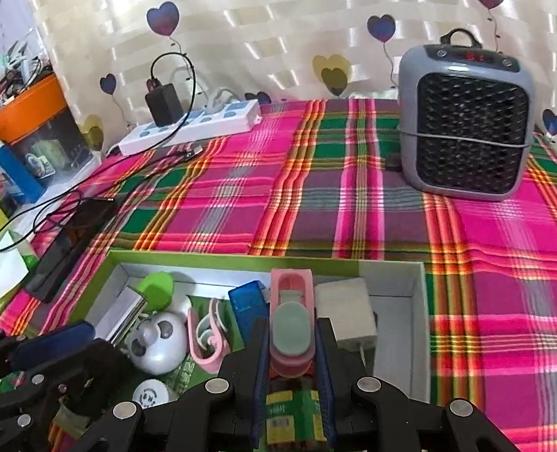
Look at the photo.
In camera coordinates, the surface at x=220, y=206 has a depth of 297 mm.
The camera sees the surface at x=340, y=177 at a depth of 291 mm.
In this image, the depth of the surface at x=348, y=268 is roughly 174 mm.
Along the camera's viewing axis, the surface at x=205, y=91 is 503 mm out.
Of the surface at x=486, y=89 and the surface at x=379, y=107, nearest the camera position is the surface at x=486, y=89.
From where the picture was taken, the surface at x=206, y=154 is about 397 mm away.
